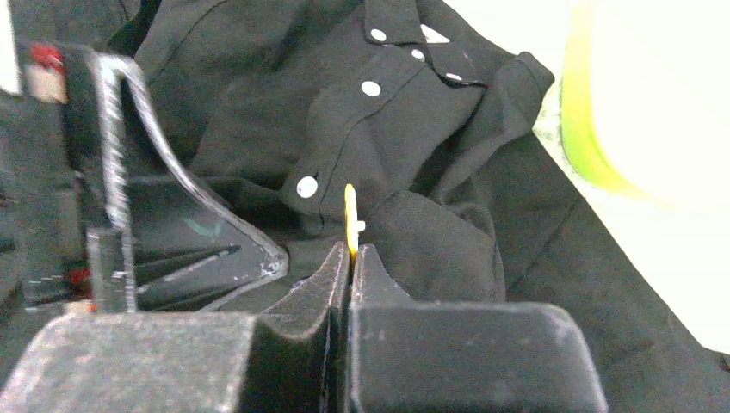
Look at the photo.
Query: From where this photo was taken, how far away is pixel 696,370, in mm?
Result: 309 mm
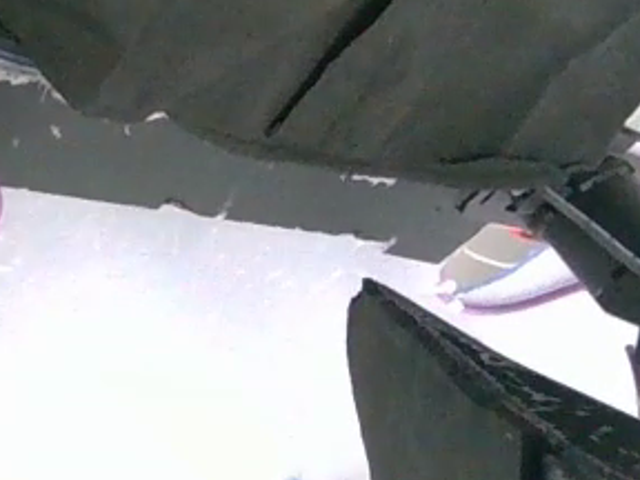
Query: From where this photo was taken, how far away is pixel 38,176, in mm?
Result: 358 mm
